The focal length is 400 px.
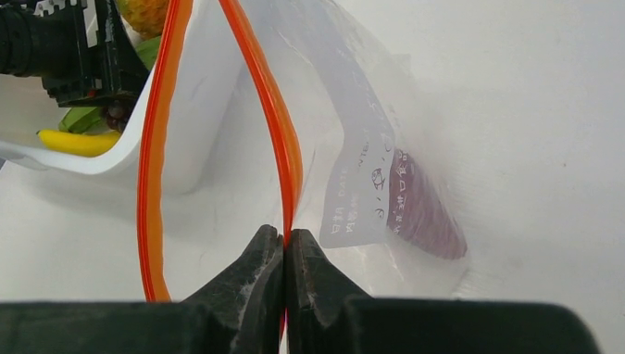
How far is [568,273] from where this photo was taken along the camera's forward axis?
0.330 meters

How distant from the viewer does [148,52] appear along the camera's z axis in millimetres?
499

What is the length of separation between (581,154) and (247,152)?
32.7 centimetres

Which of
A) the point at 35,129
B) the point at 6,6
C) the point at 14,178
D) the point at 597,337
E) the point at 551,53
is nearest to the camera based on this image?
the point at 597,337

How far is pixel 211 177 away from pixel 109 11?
0.200 m

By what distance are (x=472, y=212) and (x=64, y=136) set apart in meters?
0.463

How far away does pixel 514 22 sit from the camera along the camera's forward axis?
0.427m

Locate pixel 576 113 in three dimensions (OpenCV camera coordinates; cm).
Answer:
(24.0, -5.8, 37.5)

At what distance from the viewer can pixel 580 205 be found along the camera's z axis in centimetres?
34.7

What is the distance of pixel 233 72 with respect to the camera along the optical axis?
0.483 meters

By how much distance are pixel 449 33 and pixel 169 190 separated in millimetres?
353

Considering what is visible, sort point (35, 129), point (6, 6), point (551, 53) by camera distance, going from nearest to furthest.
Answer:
point (6, 6) < point (551, 53) < point (35, 129)

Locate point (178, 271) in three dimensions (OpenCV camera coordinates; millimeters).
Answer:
(-149, 104, 432)

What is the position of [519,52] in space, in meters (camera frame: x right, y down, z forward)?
(0.208, -0.125, 0.413)

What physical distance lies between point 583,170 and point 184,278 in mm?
398

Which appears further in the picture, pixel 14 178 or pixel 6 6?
pixel 14 178

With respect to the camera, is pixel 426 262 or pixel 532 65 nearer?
pixel 426 262

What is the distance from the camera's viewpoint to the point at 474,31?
437 mm

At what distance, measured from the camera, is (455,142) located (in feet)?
1.305

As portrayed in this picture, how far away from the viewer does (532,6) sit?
16.83 inches

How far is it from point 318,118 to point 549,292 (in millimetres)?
250

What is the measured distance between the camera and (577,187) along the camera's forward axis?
0.352 m

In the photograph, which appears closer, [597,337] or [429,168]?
[597,337]
